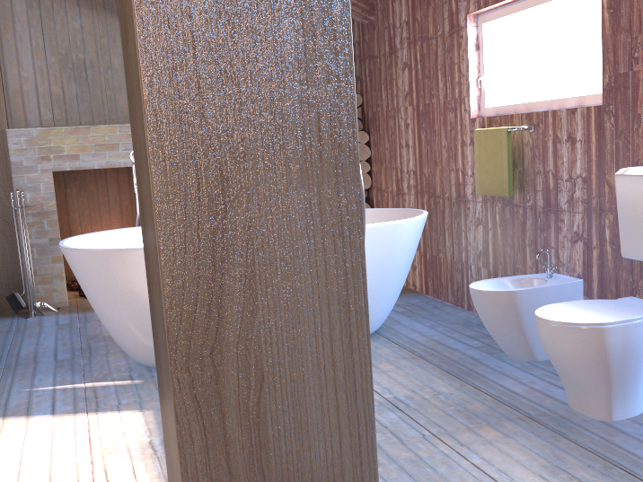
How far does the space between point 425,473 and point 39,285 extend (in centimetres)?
417

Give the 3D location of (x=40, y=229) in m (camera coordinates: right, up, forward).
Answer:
(-2.01, 0.08, 5.89)

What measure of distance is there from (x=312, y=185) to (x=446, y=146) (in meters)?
4.08

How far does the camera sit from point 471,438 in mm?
2789

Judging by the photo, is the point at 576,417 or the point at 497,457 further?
the point at 576,417

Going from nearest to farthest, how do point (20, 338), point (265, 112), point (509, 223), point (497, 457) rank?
point (265, 112)
point (497, 457)
point (509, 223)
point (20, 338)

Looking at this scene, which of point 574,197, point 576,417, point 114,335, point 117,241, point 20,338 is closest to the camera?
point 576,417

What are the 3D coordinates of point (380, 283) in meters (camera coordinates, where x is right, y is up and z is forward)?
(0.31, -0.22, 4.16)

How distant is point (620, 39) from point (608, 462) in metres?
1.76

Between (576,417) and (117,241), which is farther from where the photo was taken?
(117,241)

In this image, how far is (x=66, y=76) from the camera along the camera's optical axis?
19.8 ft

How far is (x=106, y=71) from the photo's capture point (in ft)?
20.1

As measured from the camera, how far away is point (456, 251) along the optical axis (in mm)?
4966

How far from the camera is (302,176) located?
0.99 metres

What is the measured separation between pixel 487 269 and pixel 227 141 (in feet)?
12.5

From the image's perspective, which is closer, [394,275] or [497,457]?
[497,457]

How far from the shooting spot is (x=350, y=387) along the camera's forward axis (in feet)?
3.38

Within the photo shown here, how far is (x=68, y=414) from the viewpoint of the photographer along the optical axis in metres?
3.43

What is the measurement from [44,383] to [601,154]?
111 inches

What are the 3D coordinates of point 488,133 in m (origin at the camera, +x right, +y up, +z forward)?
(0.89, 0.58, 4.23)

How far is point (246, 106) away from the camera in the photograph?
0.96 m

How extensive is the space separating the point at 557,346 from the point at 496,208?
5.55 ft

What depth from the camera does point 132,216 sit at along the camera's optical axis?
24.4ft
